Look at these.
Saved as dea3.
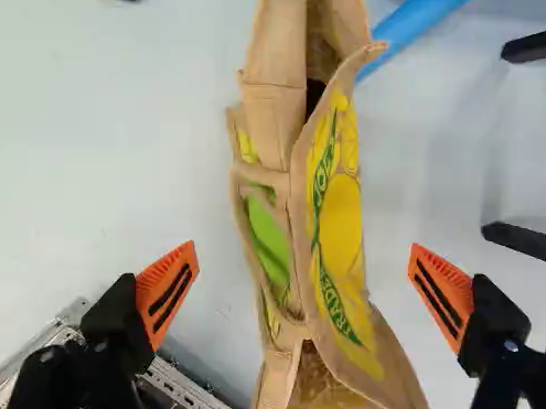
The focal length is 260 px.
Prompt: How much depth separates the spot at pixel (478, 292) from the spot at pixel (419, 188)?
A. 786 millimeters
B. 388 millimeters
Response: B

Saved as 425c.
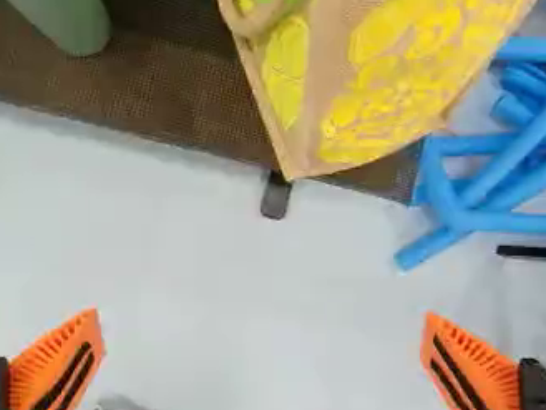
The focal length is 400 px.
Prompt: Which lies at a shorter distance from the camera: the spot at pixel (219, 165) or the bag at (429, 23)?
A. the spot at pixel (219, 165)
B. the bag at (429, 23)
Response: B

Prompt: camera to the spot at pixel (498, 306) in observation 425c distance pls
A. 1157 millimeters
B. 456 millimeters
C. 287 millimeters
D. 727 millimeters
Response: A

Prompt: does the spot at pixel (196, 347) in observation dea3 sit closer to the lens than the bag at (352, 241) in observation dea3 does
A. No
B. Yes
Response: A

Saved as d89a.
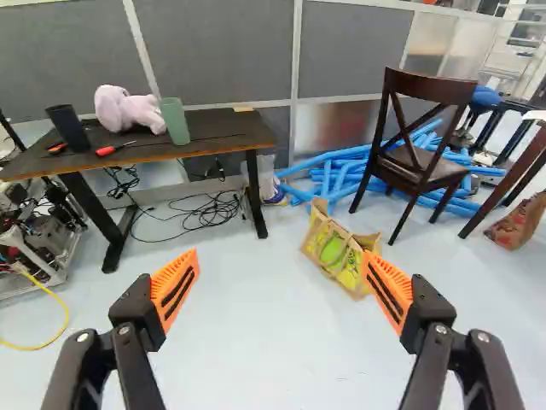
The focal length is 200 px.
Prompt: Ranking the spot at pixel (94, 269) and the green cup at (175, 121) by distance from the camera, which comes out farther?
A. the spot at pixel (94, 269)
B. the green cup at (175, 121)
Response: A

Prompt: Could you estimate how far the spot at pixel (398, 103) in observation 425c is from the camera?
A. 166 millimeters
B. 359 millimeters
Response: B

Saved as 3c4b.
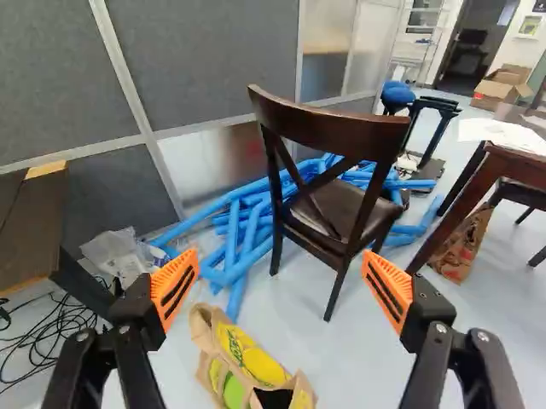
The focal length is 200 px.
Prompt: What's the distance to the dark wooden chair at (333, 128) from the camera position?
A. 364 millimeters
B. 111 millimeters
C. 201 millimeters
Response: A

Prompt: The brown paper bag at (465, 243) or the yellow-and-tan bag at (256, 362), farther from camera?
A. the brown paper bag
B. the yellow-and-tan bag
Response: A

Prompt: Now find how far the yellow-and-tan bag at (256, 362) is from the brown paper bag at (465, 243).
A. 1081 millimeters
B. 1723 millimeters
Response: A

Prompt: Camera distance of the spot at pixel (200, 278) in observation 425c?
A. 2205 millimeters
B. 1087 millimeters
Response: B

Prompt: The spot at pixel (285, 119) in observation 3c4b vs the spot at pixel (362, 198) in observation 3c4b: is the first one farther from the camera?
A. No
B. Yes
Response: A

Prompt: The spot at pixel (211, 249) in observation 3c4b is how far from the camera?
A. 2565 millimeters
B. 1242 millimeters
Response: B

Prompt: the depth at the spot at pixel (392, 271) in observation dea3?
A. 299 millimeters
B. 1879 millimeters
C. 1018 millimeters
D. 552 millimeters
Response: D

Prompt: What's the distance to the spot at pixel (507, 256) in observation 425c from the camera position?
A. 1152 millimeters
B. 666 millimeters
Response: A

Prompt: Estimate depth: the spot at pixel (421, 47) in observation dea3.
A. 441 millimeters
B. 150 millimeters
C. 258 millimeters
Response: A

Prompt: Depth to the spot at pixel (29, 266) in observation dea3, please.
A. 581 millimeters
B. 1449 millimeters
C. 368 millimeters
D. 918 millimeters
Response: A

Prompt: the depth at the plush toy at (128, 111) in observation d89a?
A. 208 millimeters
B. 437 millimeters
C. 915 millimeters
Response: C

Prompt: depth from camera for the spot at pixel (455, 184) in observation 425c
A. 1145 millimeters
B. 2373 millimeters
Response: A

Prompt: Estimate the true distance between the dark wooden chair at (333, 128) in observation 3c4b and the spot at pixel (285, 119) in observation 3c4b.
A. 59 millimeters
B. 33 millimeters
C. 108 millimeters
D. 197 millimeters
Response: C

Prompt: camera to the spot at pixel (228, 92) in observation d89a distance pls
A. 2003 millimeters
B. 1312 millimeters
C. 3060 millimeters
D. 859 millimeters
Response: B

